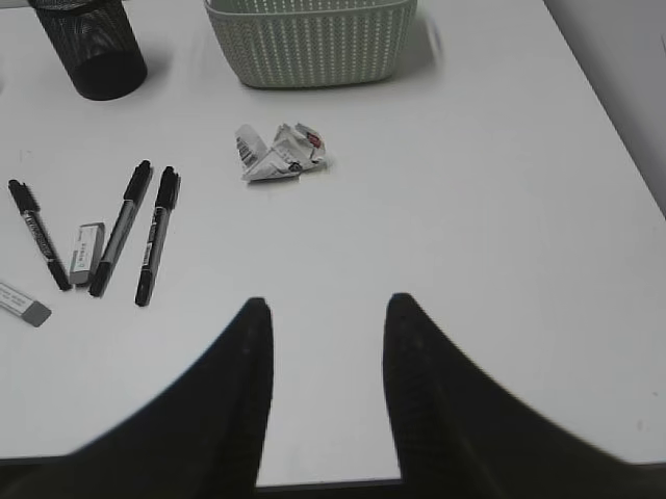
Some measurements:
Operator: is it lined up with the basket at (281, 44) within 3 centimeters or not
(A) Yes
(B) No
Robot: (B) No
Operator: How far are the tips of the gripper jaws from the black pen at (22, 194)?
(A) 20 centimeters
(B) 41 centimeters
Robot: (B) 41 centimeters
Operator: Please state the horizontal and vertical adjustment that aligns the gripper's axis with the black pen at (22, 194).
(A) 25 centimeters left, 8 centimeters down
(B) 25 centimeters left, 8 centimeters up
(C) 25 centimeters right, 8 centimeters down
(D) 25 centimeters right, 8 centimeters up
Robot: (A) 25 centimeters left, 8 centimeters down
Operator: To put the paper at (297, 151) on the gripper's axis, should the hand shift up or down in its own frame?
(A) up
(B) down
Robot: (B) down
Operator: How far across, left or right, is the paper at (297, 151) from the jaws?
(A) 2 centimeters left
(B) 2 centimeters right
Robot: (A) 2 centimeters left
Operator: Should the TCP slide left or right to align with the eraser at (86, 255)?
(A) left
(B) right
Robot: (A) left
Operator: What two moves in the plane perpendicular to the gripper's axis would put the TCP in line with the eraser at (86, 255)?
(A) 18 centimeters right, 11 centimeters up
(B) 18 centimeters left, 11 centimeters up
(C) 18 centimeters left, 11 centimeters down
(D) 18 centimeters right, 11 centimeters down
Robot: (C) 18 centimeters left, 11 centimeters down
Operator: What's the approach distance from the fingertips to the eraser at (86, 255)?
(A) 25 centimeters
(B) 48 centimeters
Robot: (A) 25 centimeters
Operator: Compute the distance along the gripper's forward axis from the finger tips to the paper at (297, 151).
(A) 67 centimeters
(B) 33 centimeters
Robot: (B) 33 centimeters
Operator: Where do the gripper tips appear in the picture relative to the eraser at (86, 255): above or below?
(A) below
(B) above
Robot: (A) below
